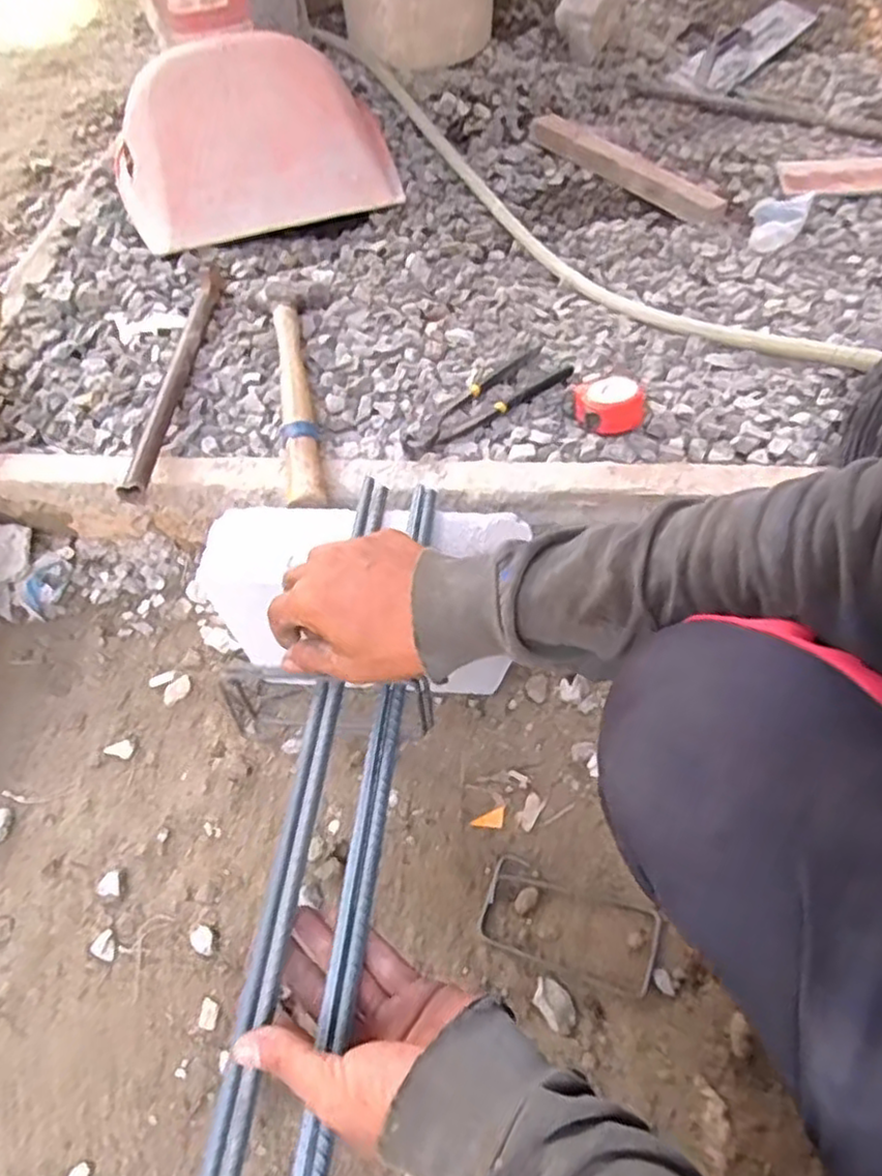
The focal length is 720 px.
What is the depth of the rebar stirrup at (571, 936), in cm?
60.3
